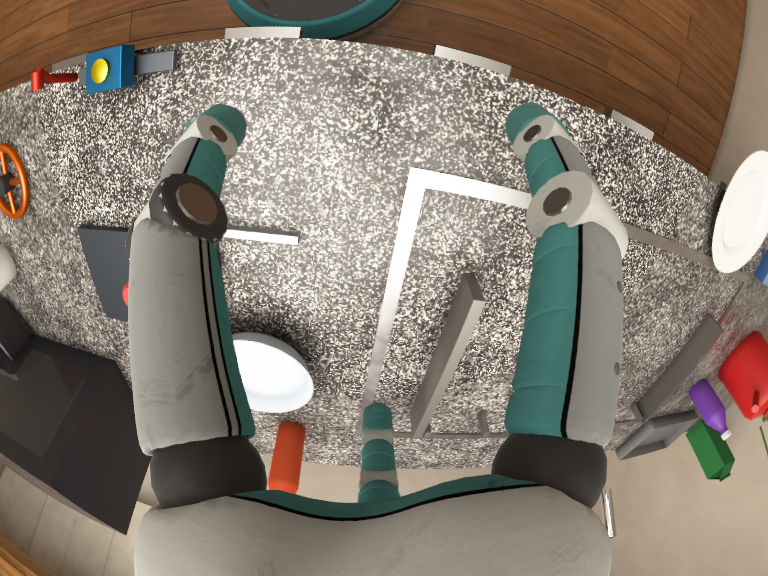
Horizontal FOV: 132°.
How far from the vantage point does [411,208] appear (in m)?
0.37

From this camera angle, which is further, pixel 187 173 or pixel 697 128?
pixel 697 128

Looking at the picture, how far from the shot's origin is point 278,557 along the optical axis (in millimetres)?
28

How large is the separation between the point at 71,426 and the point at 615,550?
8.898ft

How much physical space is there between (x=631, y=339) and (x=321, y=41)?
2.310ft

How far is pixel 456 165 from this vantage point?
0.35 m

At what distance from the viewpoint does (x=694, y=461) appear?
1.03m

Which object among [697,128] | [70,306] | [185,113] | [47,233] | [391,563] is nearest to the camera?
[391,563]

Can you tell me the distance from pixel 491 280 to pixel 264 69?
381mm

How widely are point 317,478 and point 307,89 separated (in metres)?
2.12

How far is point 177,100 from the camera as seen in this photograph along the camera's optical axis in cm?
28.3

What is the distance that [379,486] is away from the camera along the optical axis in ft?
0.42

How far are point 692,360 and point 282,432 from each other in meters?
0.94

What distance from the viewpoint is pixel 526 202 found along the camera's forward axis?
1.200 feet

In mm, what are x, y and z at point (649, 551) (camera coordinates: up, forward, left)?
(-1550, 1052, -1562)

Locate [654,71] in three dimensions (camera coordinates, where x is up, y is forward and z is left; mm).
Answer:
(959, 898, -1199)

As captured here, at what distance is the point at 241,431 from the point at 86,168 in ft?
1.68

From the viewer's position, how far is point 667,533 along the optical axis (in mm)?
998

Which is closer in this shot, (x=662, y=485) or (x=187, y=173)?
(x=187, y=173)

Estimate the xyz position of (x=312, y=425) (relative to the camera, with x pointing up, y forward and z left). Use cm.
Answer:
(-28.7, 64.4, 14.9)

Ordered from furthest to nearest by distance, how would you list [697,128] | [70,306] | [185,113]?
1. [697,128]
2. [70,306]
3. [185,113]

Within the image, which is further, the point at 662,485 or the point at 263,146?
the point at 662,485

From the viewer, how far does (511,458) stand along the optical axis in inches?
1.64
